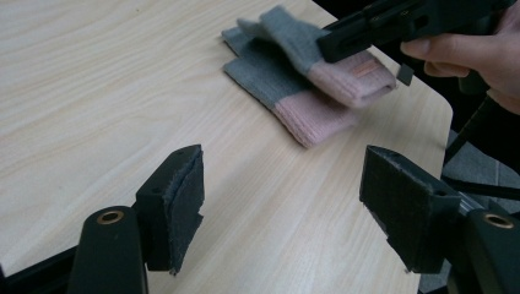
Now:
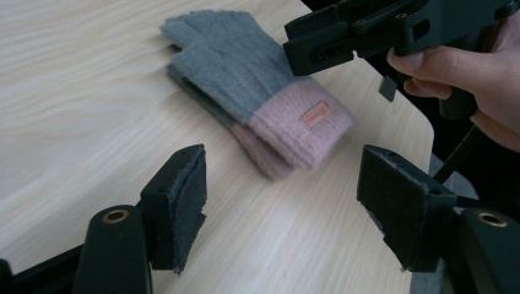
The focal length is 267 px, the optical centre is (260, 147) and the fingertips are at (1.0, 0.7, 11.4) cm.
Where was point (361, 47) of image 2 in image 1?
[377, 37]
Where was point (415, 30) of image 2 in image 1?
[415, 22]
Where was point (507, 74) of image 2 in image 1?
[500, 50]
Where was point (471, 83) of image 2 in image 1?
[470, 61]
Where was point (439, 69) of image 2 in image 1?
[442, 51]
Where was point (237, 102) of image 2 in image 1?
[267, 96]
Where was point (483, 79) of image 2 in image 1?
[480, 56]
